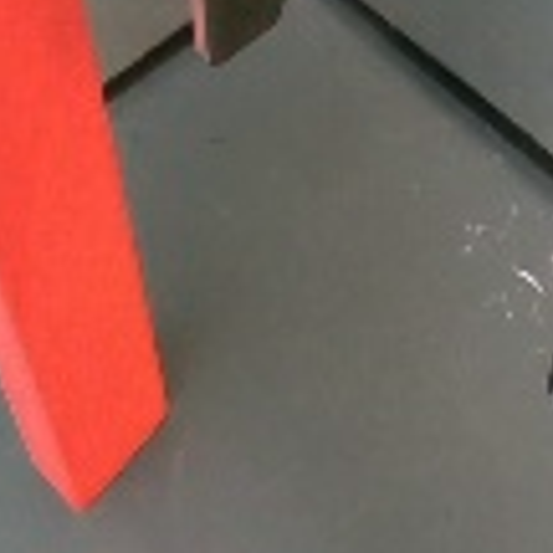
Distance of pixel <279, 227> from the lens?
32.0 cm
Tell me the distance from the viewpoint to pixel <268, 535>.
25.2 cm
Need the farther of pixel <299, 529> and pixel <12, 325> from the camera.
pixel <299, 529>
